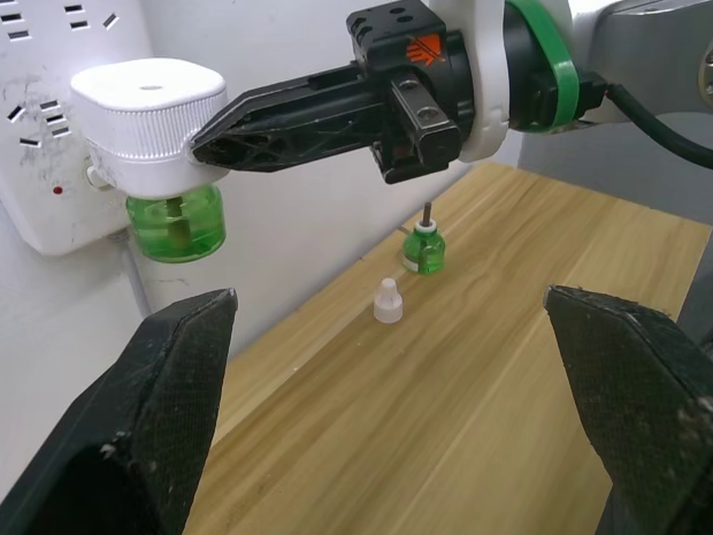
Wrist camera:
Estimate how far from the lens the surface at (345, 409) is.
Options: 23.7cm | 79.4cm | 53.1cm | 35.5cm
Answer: 35.5cm
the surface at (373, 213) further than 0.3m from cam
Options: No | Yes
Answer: Yes
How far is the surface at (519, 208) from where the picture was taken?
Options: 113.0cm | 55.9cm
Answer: 55.9cm
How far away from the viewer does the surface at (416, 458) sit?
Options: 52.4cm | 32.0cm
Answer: 32.0cm
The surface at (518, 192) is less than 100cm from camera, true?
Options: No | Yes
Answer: Yes
